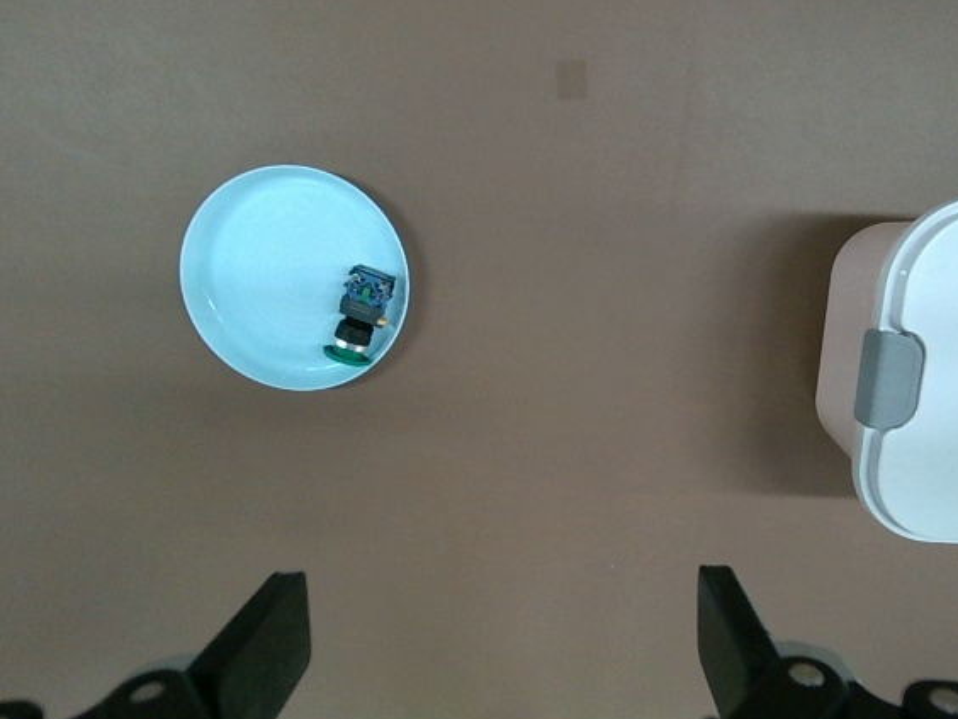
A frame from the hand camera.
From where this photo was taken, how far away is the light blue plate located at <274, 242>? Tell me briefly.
The light blue plate located at <274, 242> appears at a camera distance of 54.5 centimetres.
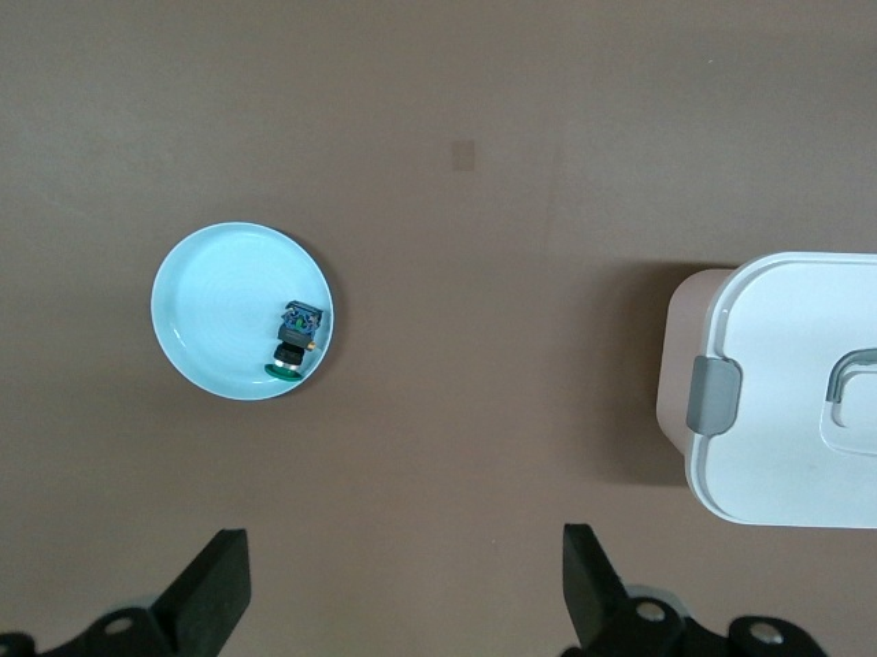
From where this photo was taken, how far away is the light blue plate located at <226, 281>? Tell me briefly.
The light blue plate located at <226, 281> appears at a camera distance of 55.3 centimetres.
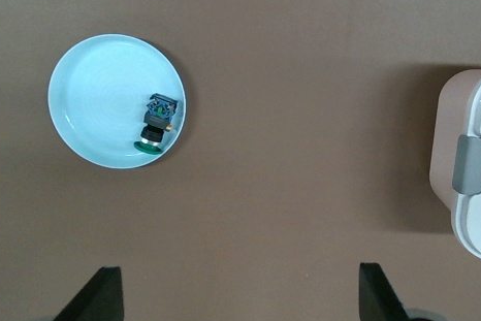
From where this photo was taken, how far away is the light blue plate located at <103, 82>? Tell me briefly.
The light blue plate located at <103, 82> appears at a camera distance of 55.3 centimetres.
